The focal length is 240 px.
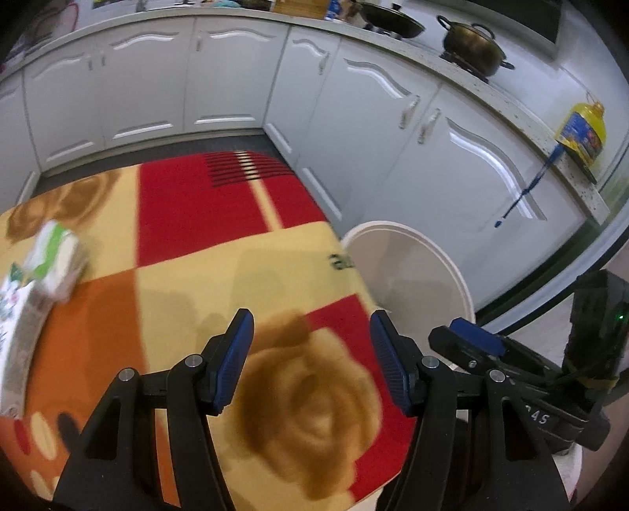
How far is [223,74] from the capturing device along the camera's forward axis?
87.8cm

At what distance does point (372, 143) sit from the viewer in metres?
0.656

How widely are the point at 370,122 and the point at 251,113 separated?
0.830 meters

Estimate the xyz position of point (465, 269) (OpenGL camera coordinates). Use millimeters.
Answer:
(374, -30, -501)

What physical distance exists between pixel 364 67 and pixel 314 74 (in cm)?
28.4

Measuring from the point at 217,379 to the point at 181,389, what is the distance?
0.044 feet

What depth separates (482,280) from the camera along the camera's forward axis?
46.4 centimetres

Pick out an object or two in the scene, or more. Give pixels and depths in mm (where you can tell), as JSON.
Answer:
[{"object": "yellow bottle", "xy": [582, 133]}, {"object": "blanket", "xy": [243, 251], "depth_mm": 201}, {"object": "green-white pack", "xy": [55, 259]}, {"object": "dark pot", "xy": [471, 47]}]

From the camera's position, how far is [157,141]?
3.267 ft

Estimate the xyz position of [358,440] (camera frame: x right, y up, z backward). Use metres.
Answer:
(0.034, -0.132, -0.136)

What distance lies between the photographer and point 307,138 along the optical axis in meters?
0.939

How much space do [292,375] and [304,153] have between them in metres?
0.982

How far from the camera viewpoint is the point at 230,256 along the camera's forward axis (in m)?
0.194

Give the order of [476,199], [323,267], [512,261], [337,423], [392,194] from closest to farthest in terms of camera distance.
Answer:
[337,423] < [323,267] < [512,261] < [476,199] < [392,194]

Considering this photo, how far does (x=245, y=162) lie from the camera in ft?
0.906

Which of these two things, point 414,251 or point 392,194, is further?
point 392,194

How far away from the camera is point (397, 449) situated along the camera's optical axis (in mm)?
135

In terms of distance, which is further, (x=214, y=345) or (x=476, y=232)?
(x=476, y=232)
